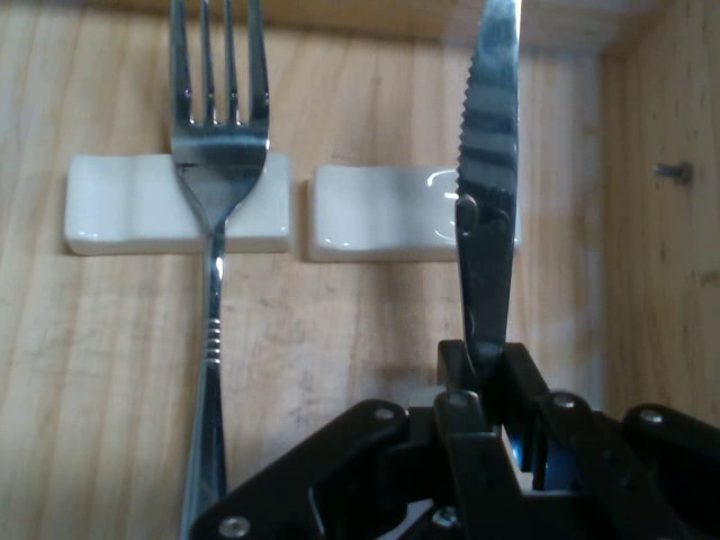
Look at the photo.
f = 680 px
**Question:** Which one is more in the foreground, the table knife at (x=489, y=169) or the surface at (x=662, y=260)?
**Answer:** The table knife at (x=489, y=169) is in front.

**Question:** Out of the surface at (x=505, y=479) and the surface at (x=5, y=372), which is closer in?
**Answer:** The nearer one is the surface at (x=505, y=479).

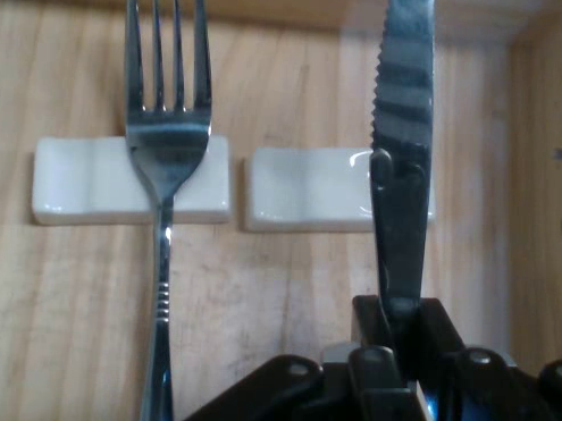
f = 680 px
**Question:** Which one is more in the foreground, the surface at (x=333, y=24) or the fork at (x=166, y=156)?
**Answer:** The fork at (x=166, y=156) is in front.

**Question:** Out of the surface at (x=361, y=320) and the surface at (x=66, y=131), which is closer in?
**Answer:** The nearer one is the surface at (x=361, y=320).

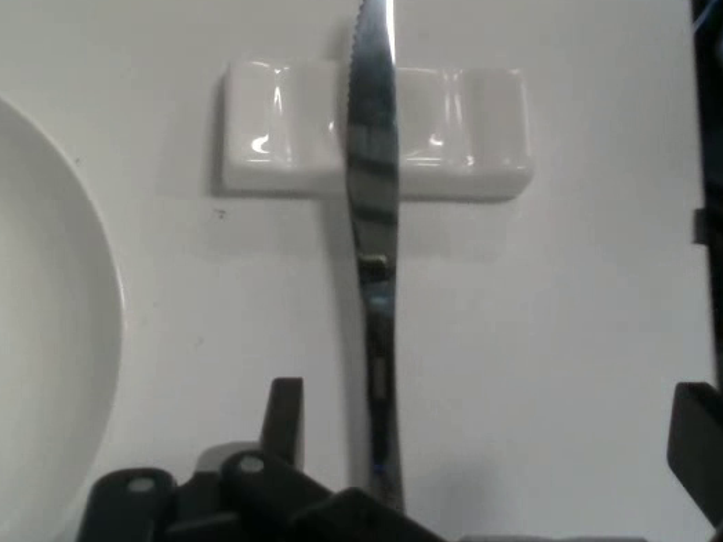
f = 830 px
**Question:** Which one is more in the foreground, the surface at (x=58, y=480) or the surface at (x=643, y=156)?
**Answer:** The surface at (x=58, y=480) is in front.

